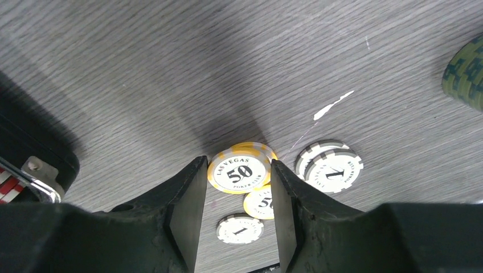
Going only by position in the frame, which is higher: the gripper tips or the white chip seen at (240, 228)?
the gripper tips
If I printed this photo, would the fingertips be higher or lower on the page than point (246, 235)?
higher
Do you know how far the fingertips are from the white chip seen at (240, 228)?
~79 mm
